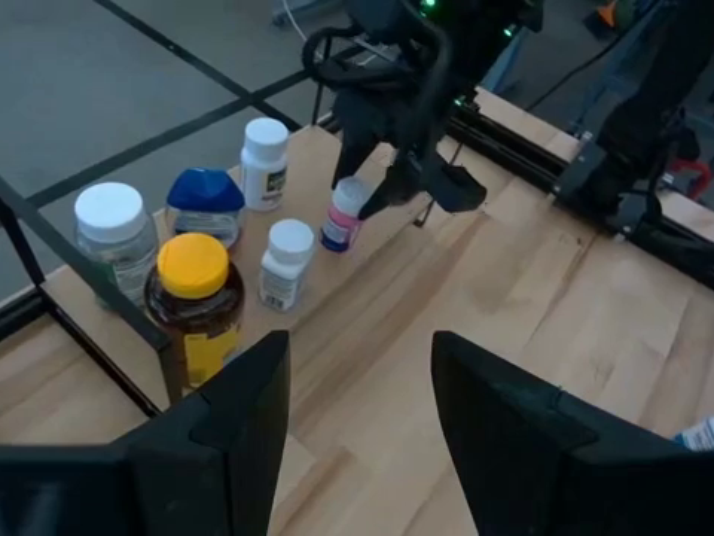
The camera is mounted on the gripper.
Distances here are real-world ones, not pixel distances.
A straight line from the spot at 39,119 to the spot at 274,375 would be 226 centimeters long.
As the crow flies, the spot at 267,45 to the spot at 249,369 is 284 centimeters.
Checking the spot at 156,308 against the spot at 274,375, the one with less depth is the spot at 274,375.
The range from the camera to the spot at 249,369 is 8 centimeters.
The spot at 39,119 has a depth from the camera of 185 centimeters.
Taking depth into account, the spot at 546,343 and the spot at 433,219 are 21 centimeters apart.
